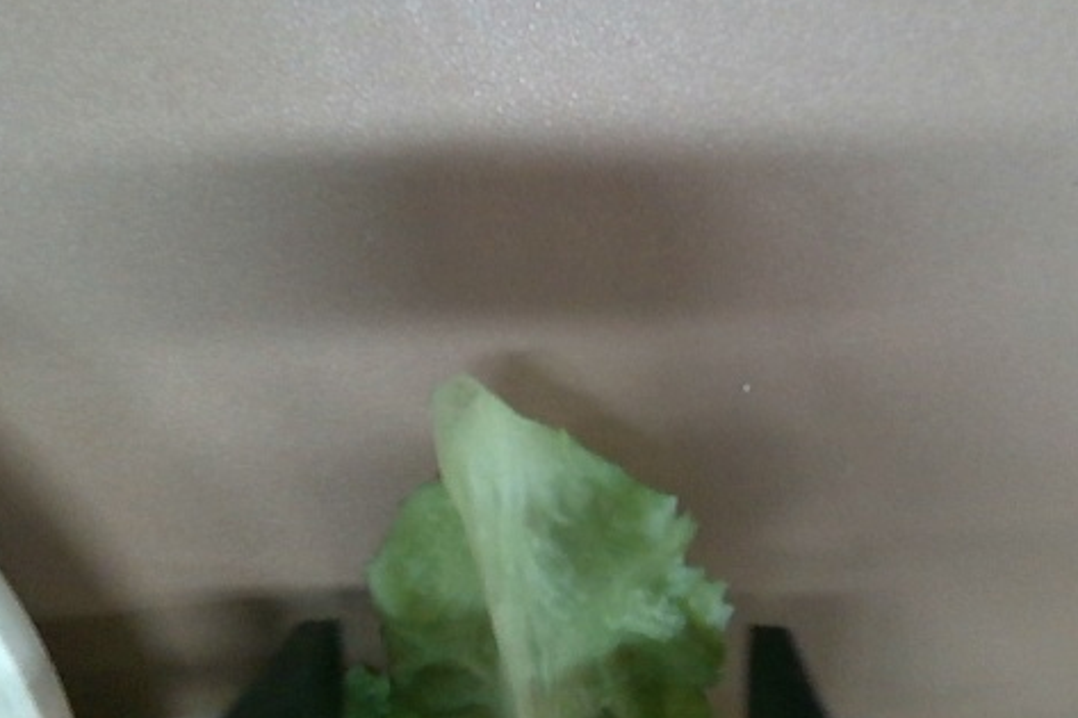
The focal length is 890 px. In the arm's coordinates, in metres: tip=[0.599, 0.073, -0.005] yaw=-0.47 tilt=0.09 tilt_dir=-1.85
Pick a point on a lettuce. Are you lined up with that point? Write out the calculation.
Lettuce: pixel (536, 705)
Going straight down, the gripper lands at: (551, 662)
Gap right in the image ≈ -0.001 m
Gap up in the image ≈ 0.006 m (as if seen from straight overhead; perspective puts the point's pixel below the landing spot)
Image right, in the arm's axes = (cos(yaw), sin(yaw)) = (cos(-0.47), sin(-0.47)) = (0.892, -0.453)
Image up, in the arm's axes = (-sin(yaw), cos(yaw)) = (0.453, 0.892)
Move = gap right × image right + gap up × image up = -0.001 × (0.892, -0.453) + 0.006 × (0.453, 0.892) = (0.002, 0.006) m
New position = tip + move = (0.599, 0.073) + (0.002, 0.006) = (0.601, 0.079) m
Length of the move = √(0.002² + 0.006²) = 0.006 m
Lined up (within 0.02 m)? 0.006 < 0.02, so yes
